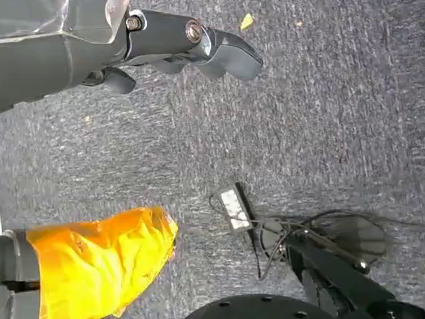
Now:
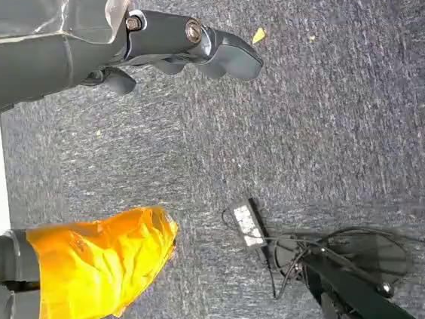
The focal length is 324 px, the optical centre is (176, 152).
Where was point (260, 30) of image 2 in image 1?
[248, 16]
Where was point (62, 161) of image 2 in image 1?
[51, 147]
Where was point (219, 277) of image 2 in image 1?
[206, 259]
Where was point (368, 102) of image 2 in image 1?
[352, 88]
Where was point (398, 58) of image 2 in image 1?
[381, 44]
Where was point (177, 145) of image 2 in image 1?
[166, 131]
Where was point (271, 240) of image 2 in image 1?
[257, 223]
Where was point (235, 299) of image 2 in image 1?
[222, 280]
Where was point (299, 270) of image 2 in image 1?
[283, 251]
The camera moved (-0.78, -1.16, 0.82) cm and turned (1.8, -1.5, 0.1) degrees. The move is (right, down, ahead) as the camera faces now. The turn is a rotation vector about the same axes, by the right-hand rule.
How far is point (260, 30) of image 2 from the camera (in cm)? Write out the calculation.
In image 1: (248, 16)
Lens distortion: small
With the camera's turn undone = (248, 16) rotated by (-1.8, 1.5, -0.1) degrees = (256, 27)
Parallax in x = 256 - 260 = -4 px, too small to triangulate
Estimated depth ≈ 72.1 cm
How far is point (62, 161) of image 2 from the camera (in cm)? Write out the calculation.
In image 1: (51, 147)
Lens distortion: small
With the camera's turn undone = (51, 147) rotated by (-1.8, 1.5, -0.1) degrees = (61, 157)
Parallax in y = 157 - 161 = -4 px, too small to triangulate
Estimated depth ≈ 107.6 cm
